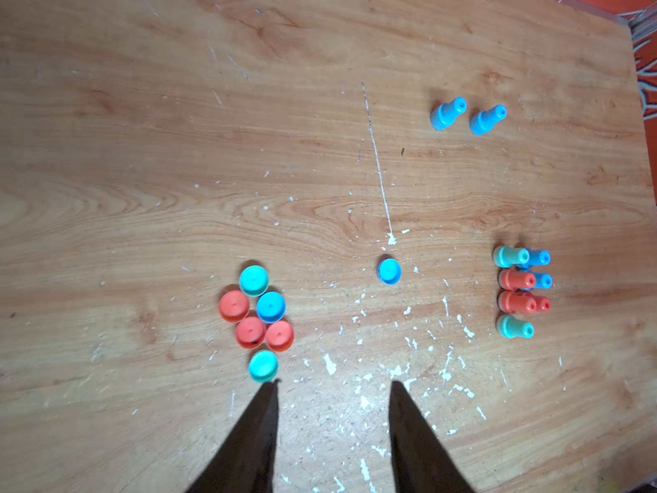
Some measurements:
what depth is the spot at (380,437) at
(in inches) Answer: 11.4 in
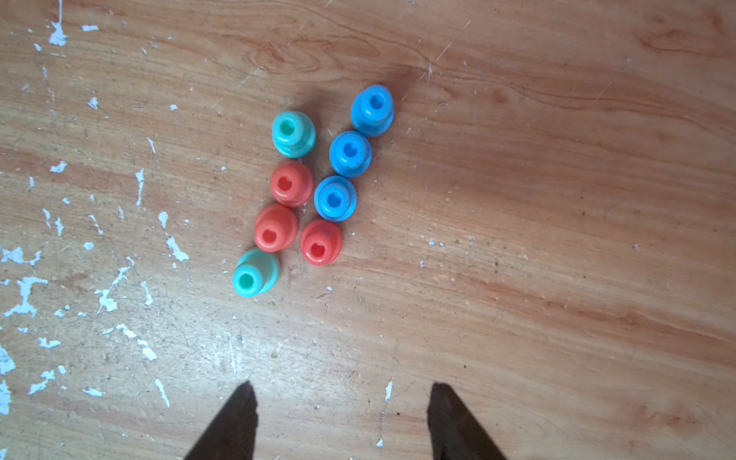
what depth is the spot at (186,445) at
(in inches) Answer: 8.9 in
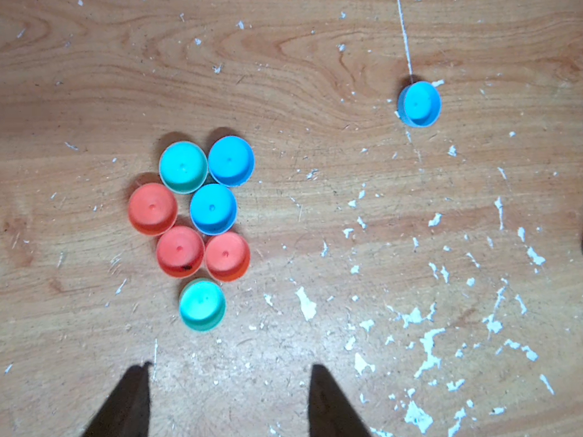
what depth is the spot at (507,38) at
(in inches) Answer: 10.9 in
